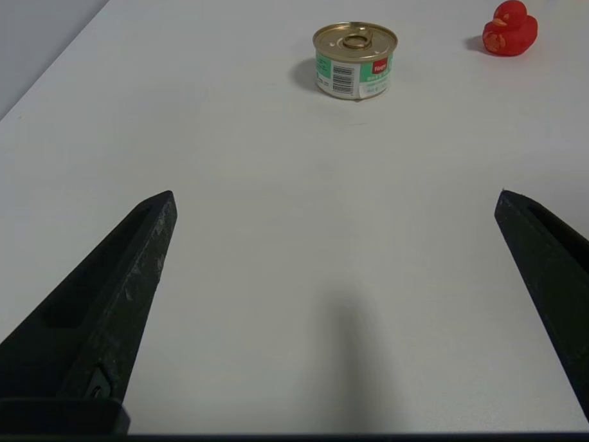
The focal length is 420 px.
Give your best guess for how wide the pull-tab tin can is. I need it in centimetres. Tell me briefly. Close to 6.0 cm.
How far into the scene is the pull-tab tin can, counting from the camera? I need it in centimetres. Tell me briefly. Estimated at 31.5 cm.
